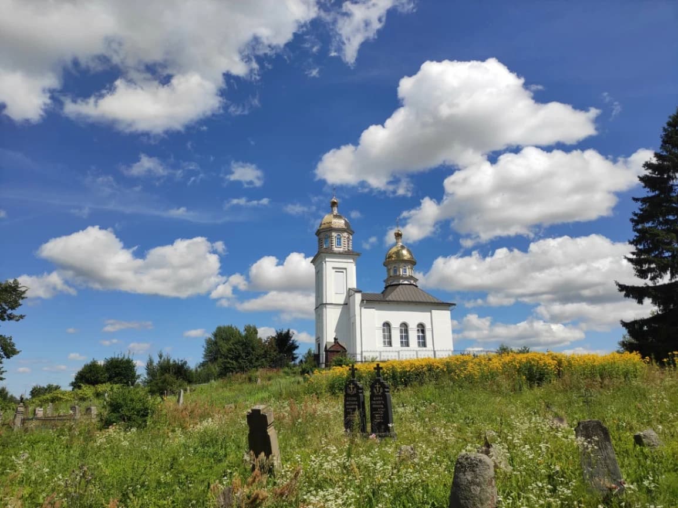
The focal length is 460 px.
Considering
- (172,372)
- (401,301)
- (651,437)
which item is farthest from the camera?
(401,301)

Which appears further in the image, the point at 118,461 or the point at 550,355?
the point at 550,355

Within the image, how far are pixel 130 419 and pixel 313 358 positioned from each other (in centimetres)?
2172

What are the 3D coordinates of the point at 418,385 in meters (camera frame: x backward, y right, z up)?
(-16.47, 2.86, -4.70)

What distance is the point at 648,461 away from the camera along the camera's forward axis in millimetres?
5988

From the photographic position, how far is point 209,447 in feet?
28.6

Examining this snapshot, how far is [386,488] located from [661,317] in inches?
895

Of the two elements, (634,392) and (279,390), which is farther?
(279,390)

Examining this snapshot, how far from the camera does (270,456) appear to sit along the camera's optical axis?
6.32m

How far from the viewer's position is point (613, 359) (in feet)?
48.4

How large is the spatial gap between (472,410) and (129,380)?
3062 centimetres

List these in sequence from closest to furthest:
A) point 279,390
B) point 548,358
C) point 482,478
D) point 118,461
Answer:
point 482,478 < point 118,461 < point 548,358 < point 279,390

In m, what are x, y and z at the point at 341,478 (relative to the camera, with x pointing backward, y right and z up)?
(-5.95, 0.04, -2.91)

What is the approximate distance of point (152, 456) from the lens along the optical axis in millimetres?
7965

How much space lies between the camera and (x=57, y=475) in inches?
270

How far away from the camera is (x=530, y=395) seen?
493 inches

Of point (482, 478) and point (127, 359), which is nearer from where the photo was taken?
point (482, 478)

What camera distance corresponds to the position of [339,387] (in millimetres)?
17453

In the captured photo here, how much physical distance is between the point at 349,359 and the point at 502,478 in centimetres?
2731

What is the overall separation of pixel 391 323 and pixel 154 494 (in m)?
33.2

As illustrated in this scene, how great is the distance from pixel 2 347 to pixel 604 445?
3570cm

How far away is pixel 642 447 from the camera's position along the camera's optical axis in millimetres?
6500

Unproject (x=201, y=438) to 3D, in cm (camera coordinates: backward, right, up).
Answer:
(-941, -281, -378)
